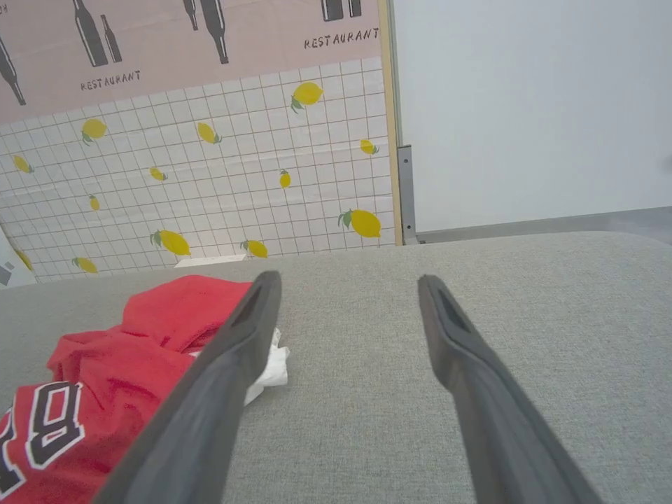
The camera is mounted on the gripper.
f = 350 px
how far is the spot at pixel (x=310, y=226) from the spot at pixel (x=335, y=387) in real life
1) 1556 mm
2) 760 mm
2
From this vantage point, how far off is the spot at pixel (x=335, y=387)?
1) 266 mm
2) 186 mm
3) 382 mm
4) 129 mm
1
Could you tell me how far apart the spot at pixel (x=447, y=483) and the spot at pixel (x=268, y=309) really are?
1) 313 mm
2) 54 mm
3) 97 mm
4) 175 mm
4
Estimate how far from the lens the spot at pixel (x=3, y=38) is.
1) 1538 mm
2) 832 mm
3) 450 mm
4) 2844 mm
2
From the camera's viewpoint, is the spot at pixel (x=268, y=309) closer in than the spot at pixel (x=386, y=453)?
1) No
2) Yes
2
